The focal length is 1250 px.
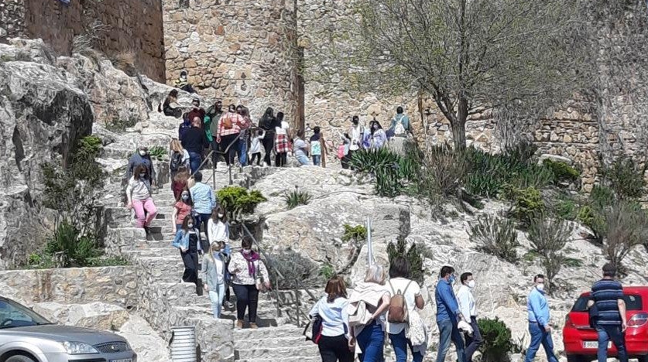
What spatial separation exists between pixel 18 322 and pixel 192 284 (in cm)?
452

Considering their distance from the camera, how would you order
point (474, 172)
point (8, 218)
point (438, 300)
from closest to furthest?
point (438, 300)
point (8, 218)
point (474, 172)

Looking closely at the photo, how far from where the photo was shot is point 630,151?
32.5 metres

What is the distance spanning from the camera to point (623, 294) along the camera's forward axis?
53.8 feet

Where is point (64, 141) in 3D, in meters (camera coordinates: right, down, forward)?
(-4.85, -0.75, 23.24)

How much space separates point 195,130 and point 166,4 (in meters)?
12.6

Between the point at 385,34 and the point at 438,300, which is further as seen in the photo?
the point at 385,34

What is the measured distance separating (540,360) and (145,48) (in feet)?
57.1

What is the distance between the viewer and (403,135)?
29.4 metres

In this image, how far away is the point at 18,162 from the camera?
22.0 meters

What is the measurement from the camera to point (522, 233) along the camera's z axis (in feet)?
82.6

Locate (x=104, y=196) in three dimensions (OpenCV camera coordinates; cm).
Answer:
(-399, 27, 2256)

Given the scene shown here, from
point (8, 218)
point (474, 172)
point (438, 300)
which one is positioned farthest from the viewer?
point (474, 172)

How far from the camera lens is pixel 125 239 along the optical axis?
20.5m

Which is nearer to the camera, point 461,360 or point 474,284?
point 461,360

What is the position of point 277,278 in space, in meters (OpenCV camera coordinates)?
(-0.76, 1.59, 20.42)

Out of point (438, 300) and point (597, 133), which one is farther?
point (597, 133)

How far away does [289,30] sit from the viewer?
112ft

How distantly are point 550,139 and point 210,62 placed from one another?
369 inches

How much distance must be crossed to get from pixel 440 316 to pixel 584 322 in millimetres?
2076

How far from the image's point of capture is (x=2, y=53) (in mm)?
24735

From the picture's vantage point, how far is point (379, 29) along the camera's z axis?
27.8 meters

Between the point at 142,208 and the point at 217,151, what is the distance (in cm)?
417
